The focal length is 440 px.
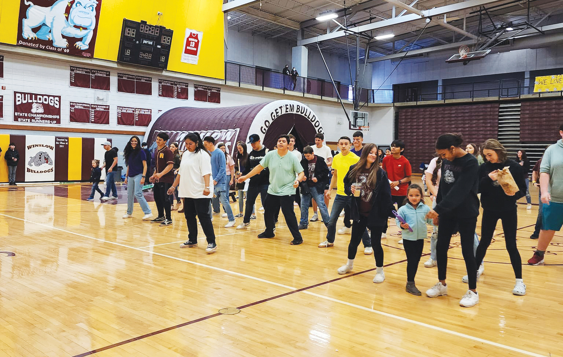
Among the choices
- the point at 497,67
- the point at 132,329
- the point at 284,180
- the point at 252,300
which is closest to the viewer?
the point at 132,329

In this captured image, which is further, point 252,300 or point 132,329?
point 252,300

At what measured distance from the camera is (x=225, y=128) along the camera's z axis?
604 inches

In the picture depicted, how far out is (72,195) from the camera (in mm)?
13266

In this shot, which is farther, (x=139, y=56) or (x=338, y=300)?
(x=139, y=56)

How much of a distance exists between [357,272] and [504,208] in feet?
5.76

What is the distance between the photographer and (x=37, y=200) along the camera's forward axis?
1174cm

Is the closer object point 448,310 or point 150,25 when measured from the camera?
point 448,310

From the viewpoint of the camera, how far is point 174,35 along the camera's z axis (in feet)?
62.3

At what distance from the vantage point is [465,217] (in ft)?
13.2

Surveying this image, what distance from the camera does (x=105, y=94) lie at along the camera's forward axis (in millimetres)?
18266

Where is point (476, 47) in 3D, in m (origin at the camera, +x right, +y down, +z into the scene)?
(9.83, -6.60, 22.36)

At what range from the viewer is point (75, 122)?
57.7 ft

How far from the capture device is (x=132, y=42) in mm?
18016

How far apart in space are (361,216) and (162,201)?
475 cm

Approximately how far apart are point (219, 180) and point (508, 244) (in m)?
4.98

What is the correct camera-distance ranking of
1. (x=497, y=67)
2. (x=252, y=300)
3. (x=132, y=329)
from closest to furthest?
(x=132, y=329) < (x=252, y=300) < (x=497, y=67)

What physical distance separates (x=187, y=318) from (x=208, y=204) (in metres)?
2.60

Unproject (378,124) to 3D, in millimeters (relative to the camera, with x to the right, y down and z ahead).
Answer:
(6439, -3589, 29328)

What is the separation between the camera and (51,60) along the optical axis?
55.0 feet

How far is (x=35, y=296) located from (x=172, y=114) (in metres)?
15.6

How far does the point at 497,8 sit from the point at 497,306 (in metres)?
20.7

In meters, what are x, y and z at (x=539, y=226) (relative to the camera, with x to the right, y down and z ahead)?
(4.33, 0.80, 7.45)
